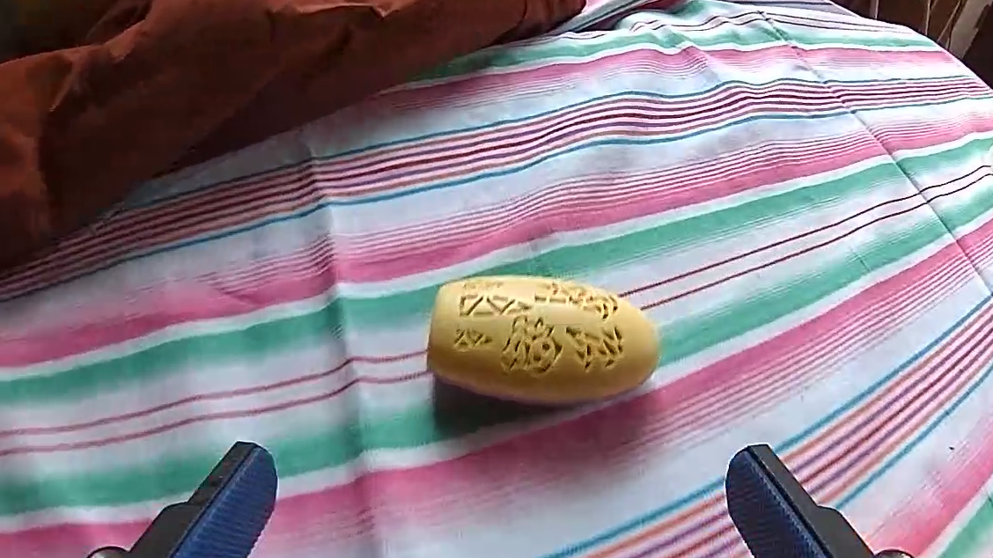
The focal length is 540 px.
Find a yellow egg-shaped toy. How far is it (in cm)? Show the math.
Location: (543, 353)
Edge pixels: (429, 331), (659, 353)
Apparent size = sqrt((659 - 429)^2 + (353 - 331)^2) = 231 px
Actual size: about 7.3 cm
Depth = focal length * actual size / apparent size = 540 * 7.3 / 231 = 17.1 cm
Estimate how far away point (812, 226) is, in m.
0.231
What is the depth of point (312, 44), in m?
0.215
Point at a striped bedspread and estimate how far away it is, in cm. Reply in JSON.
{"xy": [681, 166], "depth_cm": 24.4}
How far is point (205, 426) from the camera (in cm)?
15.8
